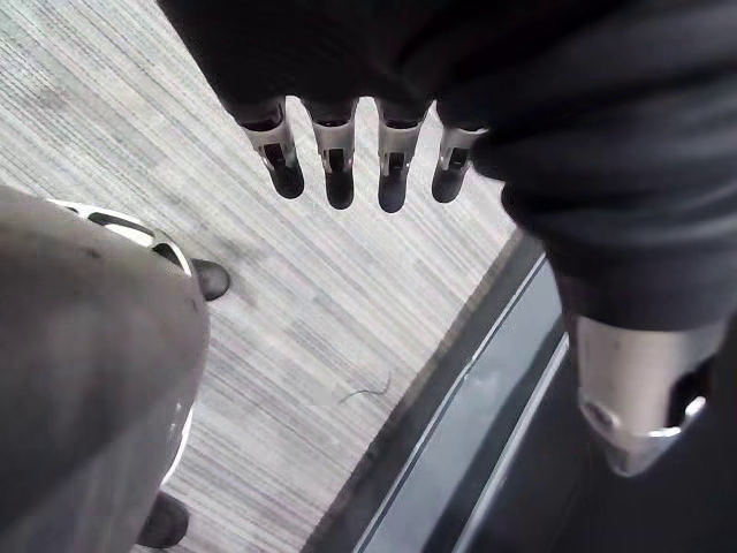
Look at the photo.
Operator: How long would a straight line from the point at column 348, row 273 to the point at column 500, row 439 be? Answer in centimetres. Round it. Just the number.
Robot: 39
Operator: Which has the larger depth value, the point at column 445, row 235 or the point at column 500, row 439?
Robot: point at column 445, row 235
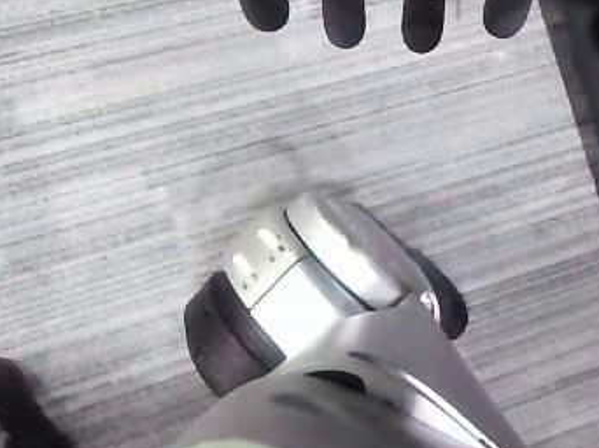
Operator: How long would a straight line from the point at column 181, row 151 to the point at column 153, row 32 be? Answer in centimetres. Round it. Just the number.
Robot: 13
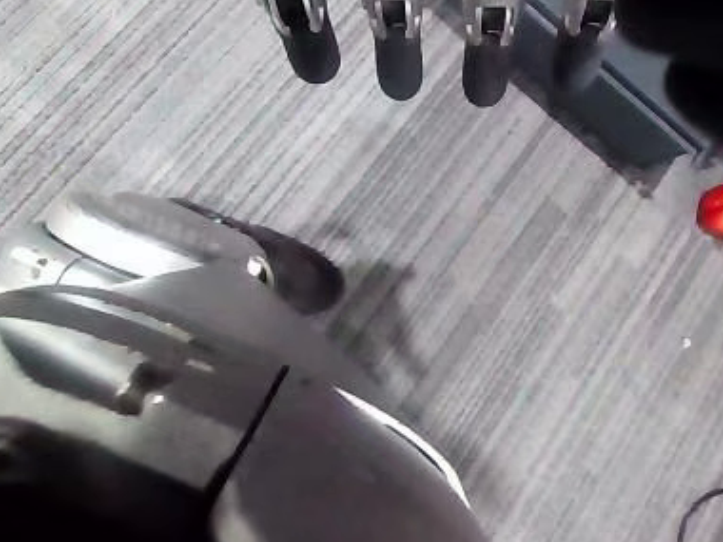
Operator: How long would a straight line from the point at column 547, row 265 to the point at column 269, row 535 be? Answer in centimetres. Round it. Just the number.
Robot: 52
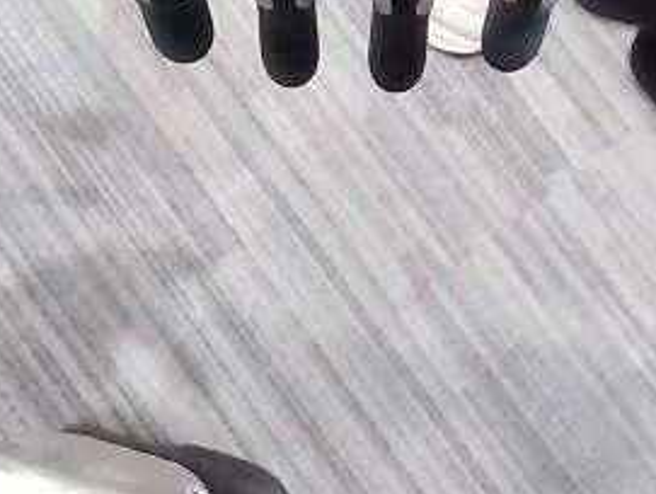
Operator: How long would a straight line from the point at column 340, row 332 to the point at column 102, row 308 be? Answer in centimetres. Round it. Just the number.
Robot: 19
